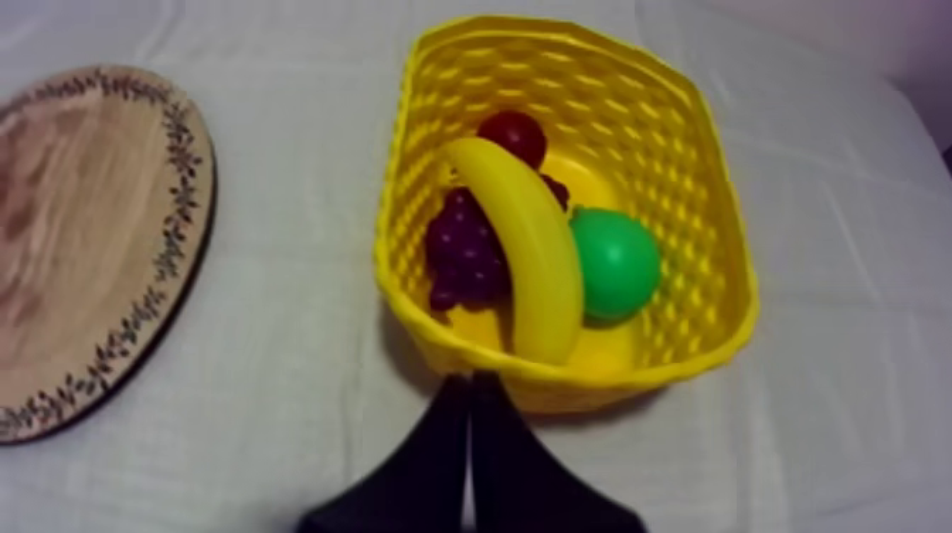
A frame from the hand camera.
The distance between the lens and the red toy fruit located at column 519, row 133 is 0.340 metres.
